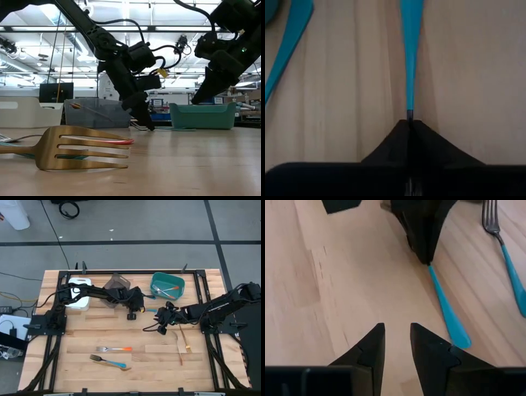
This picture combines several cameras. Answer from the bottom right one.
the handle at (443, 306) depth (from camera) = 19.0 centimetres.
the handle at (443, 306) / pixel (501, 232) distance = 14.5 centimetres.
distance from pixel (457, 358) to pixel (268, 277) = 21.2 centimetres.
est. distance pixel (473, 274) to pixel (325, 359) = 18.6 centimetres.
pixel (386, 366) distance to camera = 16.0 centimetres.
pixel (473, 274) or pixel (501, 232) nearer camera = Pixel (473, 274).
